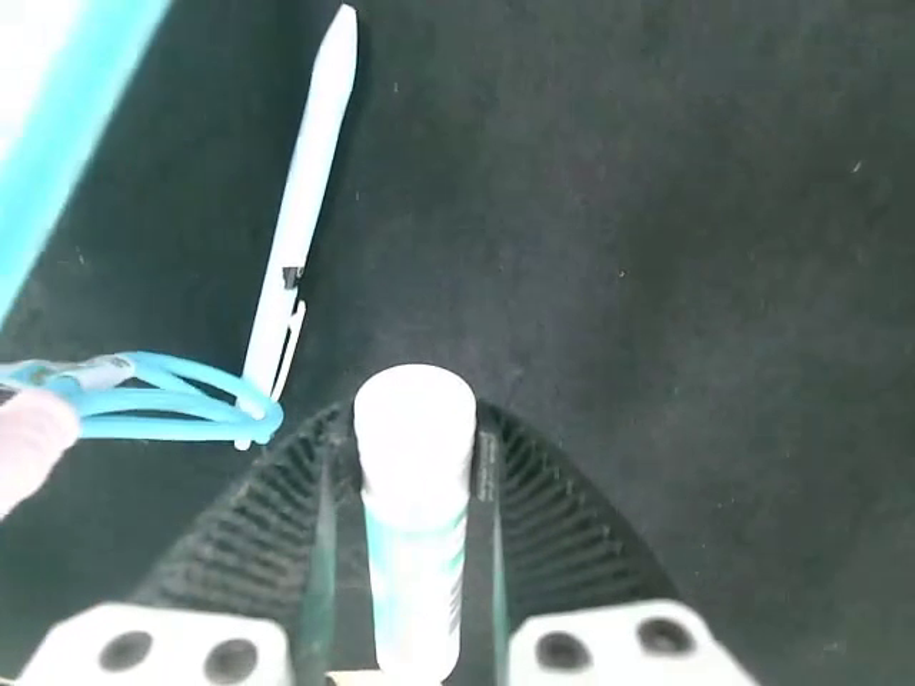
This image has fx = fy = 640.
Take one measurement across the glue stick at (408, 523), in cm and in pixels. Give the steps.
Real size ≈ 2.1 cm
Endpoints: (365, 523), (466, 523)
Size in the image = 466 - 365 = 101 px
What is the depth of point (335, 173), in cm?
20.4
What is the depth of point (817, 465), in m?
0.234
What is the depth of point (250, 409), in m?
0.214
